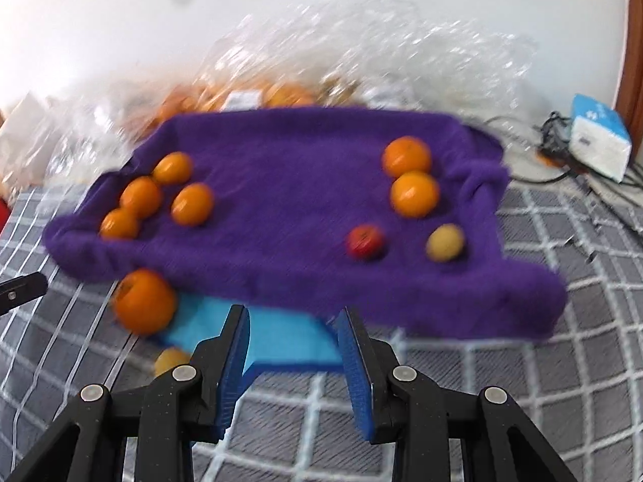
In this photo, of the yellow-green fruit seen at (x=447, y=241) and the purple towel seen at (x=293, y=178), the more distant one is the purple towel.
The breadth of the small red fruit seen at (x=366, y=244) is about 2.6 cm.
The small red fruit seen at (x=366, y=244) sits 19.2 cm from the camera.
